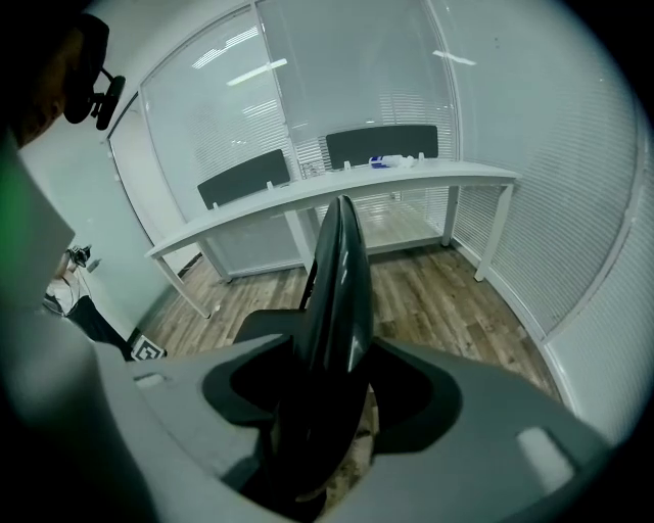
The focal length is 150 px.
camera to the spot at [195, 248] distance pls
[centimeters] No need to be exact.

Roughly 222 centimeters

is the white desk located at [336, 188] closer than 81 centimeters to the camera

Yes

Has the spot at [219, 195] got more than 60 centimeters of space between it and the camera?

Yes

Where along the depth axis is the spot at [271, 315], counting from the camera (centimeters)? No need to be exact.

Roughly 57 centimeters

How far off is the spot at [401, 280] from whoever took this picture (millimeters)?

Roughly 1069 millimeters

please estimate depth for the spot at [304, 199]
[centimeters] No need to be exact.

Roughly 56 centimeters

